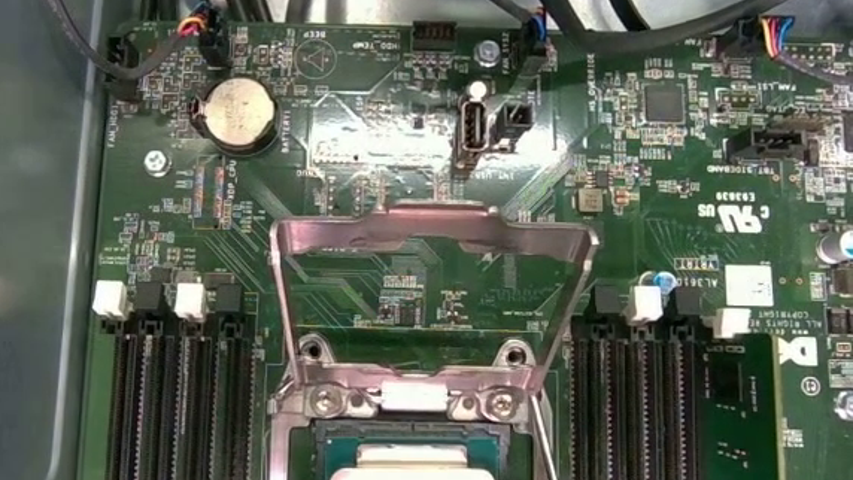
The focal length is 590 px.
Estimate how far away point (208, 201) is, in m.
0.168
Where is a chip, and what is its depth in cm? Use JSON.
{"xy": [662, 97], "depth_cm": 17.2}
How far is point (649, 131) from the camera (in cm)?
17.1
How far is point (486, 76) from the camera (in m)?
0.173
